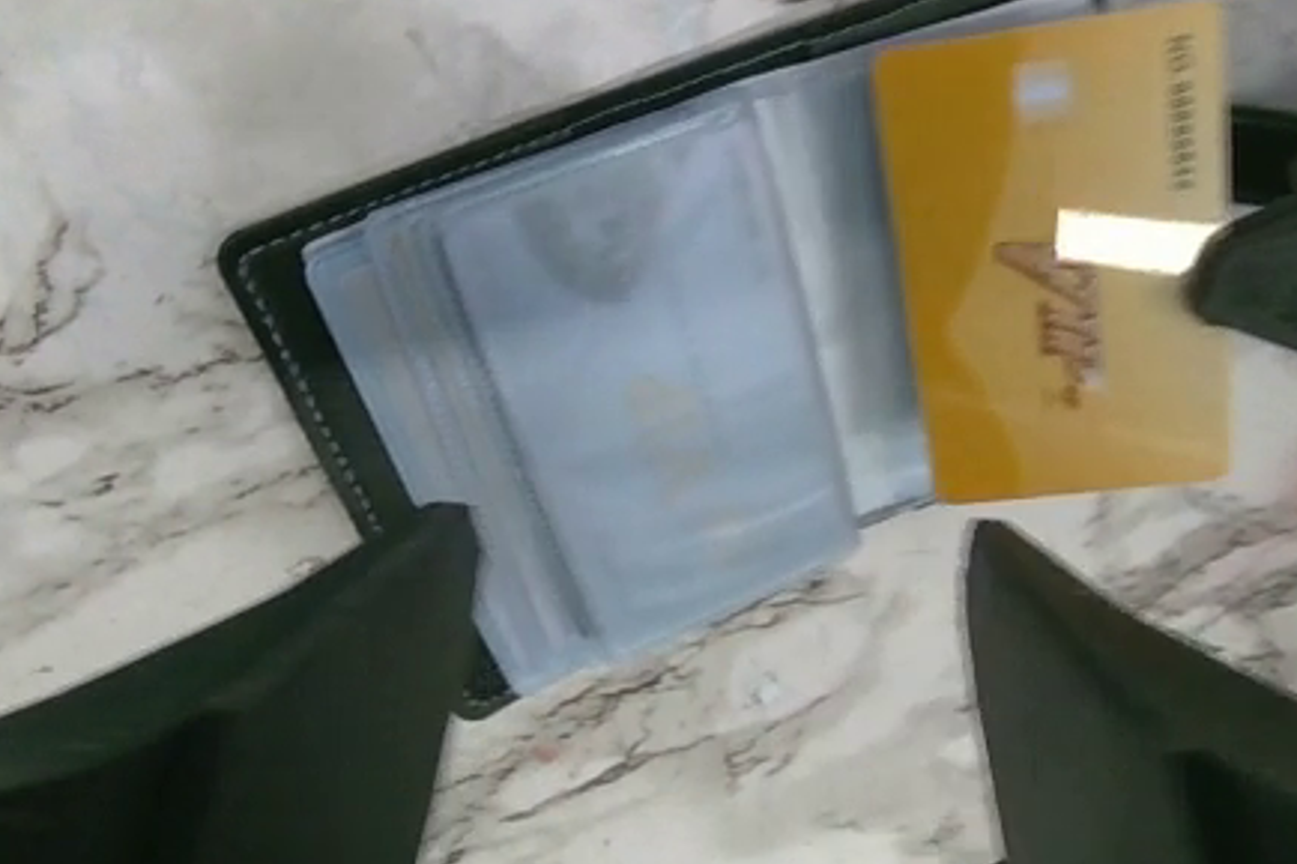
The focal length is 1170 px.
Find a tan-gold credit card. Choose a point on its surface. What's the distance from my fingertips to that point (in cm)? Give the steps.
Where the fingertips would meet: pixel (707, 548), depth ≈ 14.9 cm
Tan-gold credit card: pixel (1053, 153), depth ≈ 19.1 cm
Ahead = object depth - fingertip depth = 19.1 - 14.9 = 4.2 cm
Right of the fingertips ≈ 5.4 cm
Down from the fingertips ≈ -5.9 cm
Straight-line distance = sqrt(ahead^2 + right^2 + down^2) = sqrt(4.2^2 + 5.4^2 + (-5.9)^2) = 9.0 cm
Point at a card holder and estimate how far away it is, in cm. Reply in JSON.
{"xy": [473, 222], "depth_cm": 18.0}
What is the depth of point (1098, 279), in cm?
19.9
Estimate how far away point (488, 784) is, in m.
0.242
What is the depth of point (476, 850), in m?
0.248
